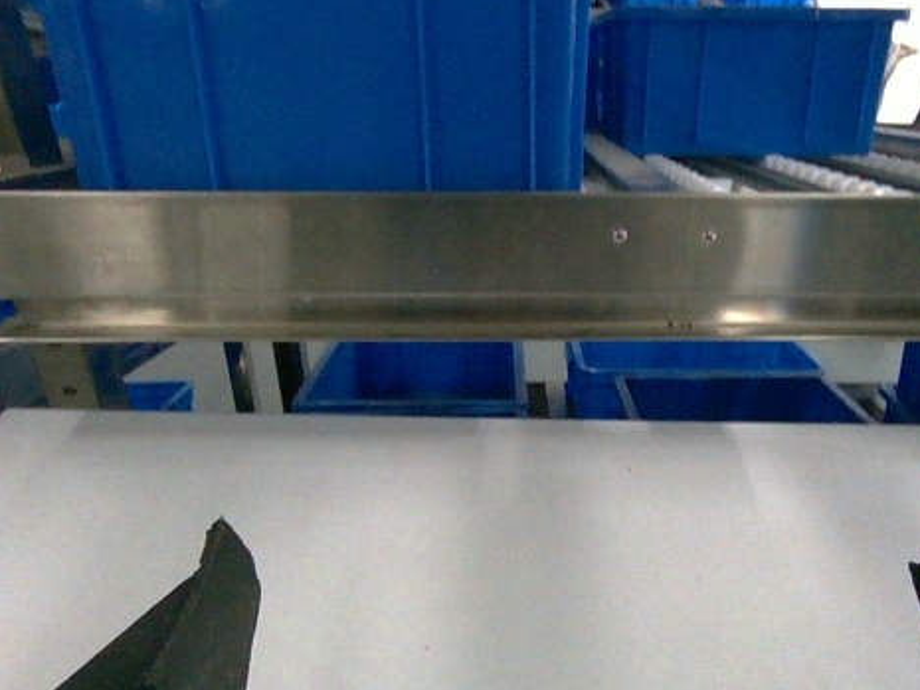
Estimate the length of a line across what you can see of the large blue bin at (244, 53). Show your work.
Actual span ≈ 33.0 cm
Edges: (52, 53), (586, 53)
Span in the image = 586 - 52 = 534 px
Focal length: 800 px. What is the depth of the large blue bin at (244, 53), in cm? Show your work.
Distance = focal length * actual span / span in the image = 800 * 33.0 / 534 = 49.4 cm
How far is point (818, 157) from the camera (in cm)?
105.0
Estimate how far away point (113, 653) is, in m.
0.080
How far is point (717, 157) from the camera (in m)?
1.034
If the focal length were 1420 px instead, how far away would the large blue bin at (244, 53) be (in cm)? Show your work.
Distance = focal length * actual span / span in the image = 1420 * 33.0 / 534 = 87.8 cm
